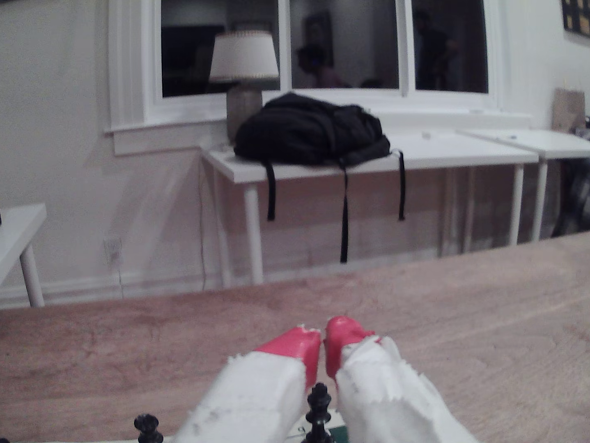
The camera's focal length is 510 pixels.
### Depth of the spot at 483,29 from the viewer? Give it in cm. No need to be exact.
222

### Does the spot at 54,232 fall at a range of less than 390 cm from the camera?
yes

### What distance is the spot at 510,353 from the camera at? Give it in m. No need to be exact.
0.43

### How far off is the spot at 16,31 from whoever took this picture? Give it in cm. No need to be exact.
157

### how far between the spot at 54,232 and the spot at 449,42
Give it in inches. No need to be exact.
78

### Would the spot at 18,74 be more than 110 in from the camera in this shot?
no

